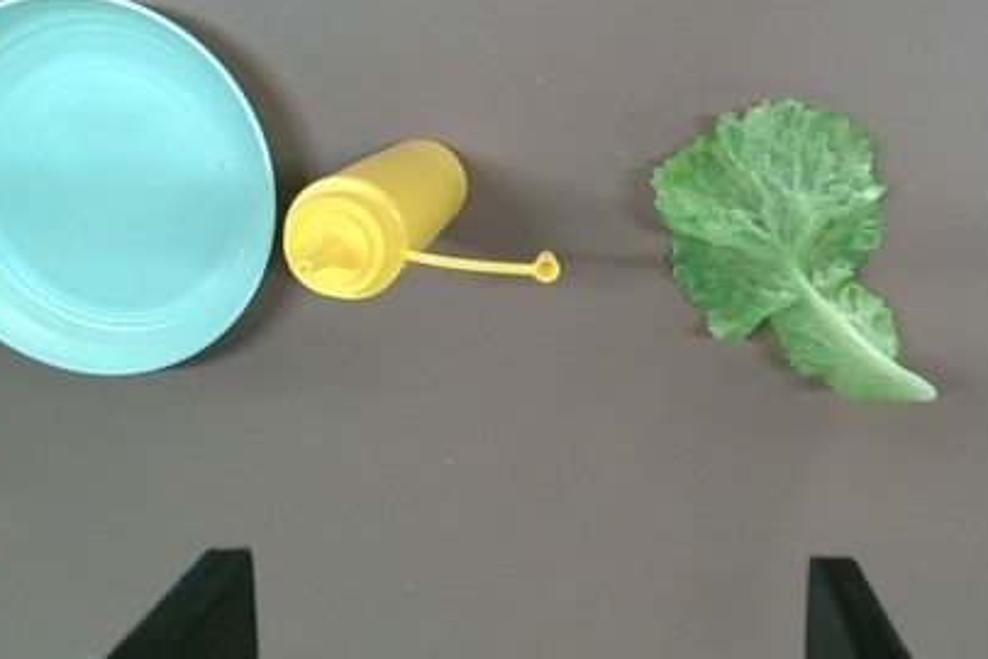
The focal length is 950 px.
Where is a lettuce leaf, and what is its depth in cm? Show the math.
Position in the image: (772, 198)
Opposite edges: (749, 110), (815, 377)
Size in pixels = √((815 − 749)² + (377 − 110)²) = 275 px
True size ≈ 14.1 cm
Distance = focal length × true size / size in pixels = 950 × 14.1 / 275 = 48.7 cm
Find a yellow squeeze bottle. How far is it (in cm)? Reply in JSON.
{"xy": [369, 218], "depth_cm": 34.9}
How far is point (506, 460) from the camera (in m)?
0.53
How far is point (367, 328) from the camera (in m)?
0.51
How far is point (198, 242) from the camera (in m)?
0.50
